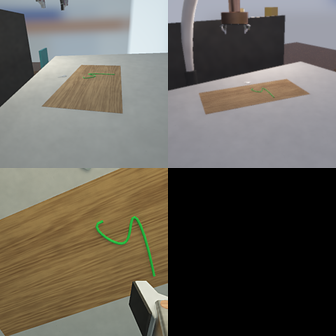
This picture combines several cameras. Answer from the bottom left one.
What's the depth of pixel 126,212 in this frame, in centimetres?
Approximately 38.1 centimetres.
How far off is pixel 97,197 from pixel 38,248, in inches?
Around 5.0 inches, point to point.
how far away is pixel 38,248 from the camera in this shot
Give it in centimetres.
Its depth is about 39.3 centimetres.
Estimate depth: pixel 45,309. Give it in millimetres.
Looks like 454 millimetres.
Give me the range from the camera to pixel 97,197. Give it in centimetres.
36.5 centimetres or so.
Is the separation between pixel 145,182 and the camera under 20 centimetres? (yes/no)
No
